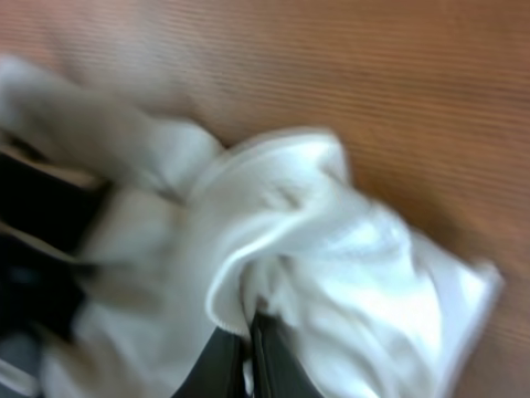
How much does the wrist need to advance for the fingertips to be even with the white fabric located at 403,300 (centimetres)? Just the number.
2
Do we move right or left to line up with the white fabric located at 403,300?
right
